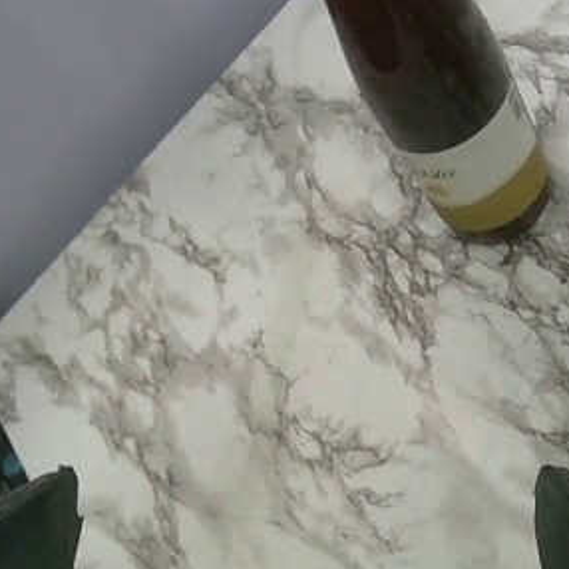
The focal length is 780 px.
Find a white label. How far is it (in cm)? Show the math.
Pixel: (458, 176)
Opposite edges: (425, 188), (531, 122)
Size in the image = sqrt((531 - 425)**2 + (188 - 122)**2) = 125 px
Actual size ~ 6.9 cm
Distance = focal length * actual size / size in the image = 780 * 6.9 / 125 = 43.1 cm
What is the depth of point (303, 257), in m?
0.575
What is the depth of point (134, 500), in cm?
56.7
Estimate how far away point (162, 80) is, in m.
0.710
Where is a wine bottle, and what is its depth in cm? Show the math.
Pixel: (422, 52)
Opposite edges: (360, 90), (489, 29)
Size in the image = sqrt((489 - 360)**2 + (90 - 29)**2) = 143 px
Actual size ~ 6.9 cm
Distance = focal length * actual size / size in the image = 780 * 6.9 / 143 = 37.6 cm
